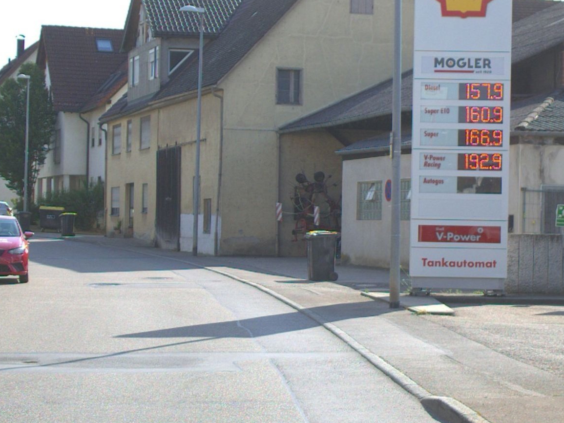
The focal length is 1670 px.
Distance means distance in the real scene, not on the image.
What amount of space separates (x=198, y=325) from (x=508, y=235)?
7992 mm

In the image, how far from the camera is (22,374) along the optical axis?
16292 mm

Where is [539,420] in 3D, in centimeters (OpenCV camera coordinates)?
(179, 144, 1165)

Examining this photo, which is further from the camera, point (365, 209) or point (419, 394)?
point (365, 209)

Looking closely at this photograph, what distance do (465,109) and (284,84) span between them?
27635 millimetres

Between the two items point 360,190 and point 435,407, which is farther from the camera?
point 360,190

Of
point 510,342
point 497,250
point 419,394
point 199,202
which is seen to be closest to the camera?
point 419,394

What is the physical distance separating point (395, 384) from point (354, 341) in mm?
4944

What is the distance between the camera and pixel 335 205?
5705cm

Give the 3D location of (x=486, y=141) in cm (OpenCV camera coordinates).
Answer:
(357, -121, 2922)

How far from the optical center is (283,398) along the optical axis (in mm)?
14311

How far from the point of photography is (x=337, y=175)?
54513 millimetres

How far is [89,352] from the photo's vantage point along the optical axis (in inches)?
744

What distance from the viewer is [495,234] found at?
29184mm

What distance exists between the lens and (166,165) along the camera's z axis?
67.4 meters

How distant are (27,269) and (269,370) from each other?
62.2 feet

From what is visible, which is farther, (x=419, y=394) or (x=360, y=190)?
(x=360, y=190)

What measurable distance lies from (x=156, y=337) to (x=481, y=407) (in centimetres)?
904

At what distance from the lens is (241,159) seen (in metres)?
56.2

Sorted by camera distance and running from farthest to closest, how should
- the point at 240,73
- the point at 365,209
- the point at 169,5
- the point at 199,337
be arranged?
the point at 169,5 → the point at 240,73 → the point at 365,209 → the point at 199,337

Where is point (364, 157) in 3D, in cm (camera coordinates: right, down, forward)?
(225, -149, 4602)

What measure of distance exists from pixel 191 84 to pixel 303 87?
525 cm

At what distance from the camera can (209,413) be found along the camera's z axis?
43.3 feet
